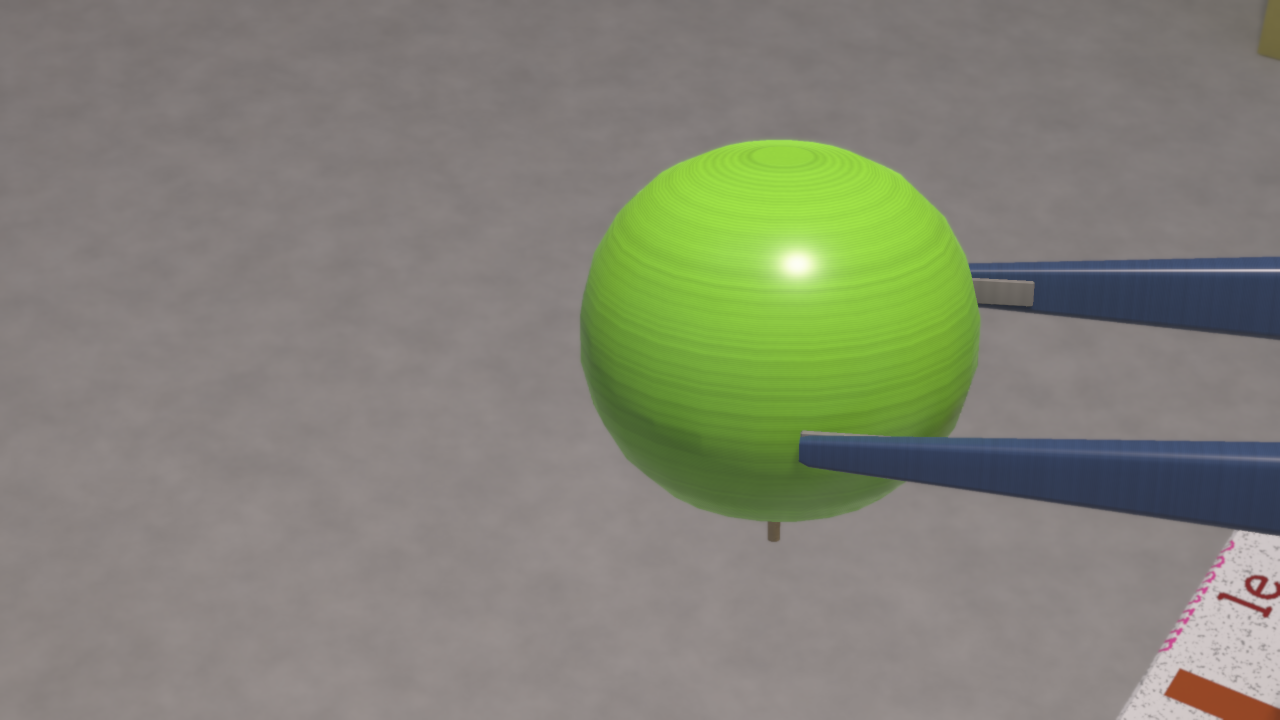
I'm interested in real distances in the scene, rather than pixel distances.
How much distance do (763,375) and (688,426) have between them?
1.8cm

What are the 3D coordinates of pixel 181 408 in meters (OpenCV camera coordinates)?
(-0.471, 0.050, 2.260)

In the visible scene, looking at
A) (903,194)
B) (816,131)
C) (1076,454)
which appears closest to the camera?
(1076,454)

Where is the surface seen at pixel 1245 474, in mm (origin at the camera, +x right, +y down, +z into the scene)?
(100, 19, 365)

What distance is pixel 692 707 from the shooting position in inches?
76.08

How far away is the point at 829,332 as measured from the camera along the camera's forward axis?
15.02 inches

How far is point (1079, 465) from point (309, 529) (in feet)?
5.87

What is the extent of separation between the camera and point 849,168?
402 millimetres

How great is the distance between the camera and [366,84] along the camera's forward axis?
282.8 cm

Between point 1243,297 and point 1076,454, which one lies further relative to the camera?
point 1243,297

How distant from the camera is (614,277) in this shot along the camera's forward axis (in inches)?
15.73

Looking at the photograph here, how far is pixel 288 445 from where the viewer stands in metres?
2.21

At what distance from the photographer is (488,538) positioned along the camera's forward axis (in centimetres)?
210.9

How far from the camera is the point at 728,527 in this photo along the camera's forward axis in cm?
213.3

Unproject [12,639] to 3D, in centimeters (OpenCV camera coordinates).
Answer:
(-56.4, 25.1, 197.5)

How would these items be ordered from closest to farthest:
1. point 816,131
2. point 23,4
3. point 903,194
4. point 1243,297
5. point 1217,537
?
point 903,194 < point 1243,297 < point 1217,537 < point 816,131 < point 23,4

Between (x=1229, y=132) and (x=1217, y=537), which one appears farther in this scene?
(x=1229, y=132)

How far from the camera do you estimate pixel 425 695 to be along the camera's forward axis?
76.14 inches

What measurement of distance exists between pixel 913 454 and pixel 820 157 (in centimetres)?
6.2

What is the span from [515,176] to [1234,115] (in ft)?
3.08

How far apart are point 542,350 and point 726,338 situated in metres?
1.98

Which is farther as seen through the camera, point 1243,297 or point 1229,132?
point 1229,132

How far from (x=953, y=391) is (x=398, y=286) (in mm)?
2081
